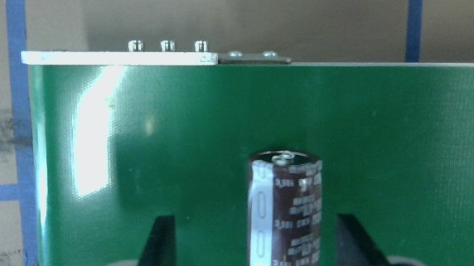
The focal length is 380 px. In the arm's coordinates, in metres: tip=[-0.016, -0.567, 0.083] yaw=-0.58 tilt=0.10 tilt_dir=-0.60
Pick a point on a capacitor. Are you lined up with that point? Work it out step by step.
Capacitor: pixel (285, 220)
Where the gripper would land: (253, 233)
Error right in the picture: about 0.011 m
Error up in the picture: about 0.009 m
Picture right, in the arm's axes = (cos(yaw), sin(yaw)) = (cos(-0.58), sin(-0.58)) = (0.836, -0.548)
Picture up, in the arm's axes = (-sin(yaw), cos(yaw)) = (0.548, 0.836)
Move = error right * picture right + error up * picture up = 0.011 * (0.836, -0.548) + 0.009 * (0.548, 0.836) = (0.014, 0.001) m
New position = tip + move = (-0.016, -0.567) + (0.014, 0.001) = (-0.002, -0.566) m
Length of the move = sqrt(0.014^2 + 0.001^2) = 0.014 m
Lined up (within 0.02 m)? 0.014 < 0.02, so yes
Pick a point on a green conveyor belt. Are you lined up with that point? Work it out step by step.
Green conveyor belt: pixel (163, 143)
Where the gripper would land: (253, 233)
Error right in the picture: about -0.037 m
Error up in the picture: about 0.037 m
Picture right, in the arm's axes = (cos(yaw), sin(yaw)) = (cos(-0.58), sin(-0.58)) = (0.836, -0.548)
Picture up, in the arm's axes = (-sin(yaw), cos(yaw)) = (0.548, 0.836)
Move = error right * picture right + error up * picture up = -0.037 * (0.836, -0.548) + 0.037 * (0.548, 0.836) = (-0.011, 0.051) m
New position = tip + move = (-0.016, -0.567) + (-0.011, 0.051) = (-0.027, -0.516) m
Length of the move = sqrt((-0.011)^2 + 0.051^2) = 0.052 m
Lined up (within 0.02 m)? 0.052 >= 0.02, so no
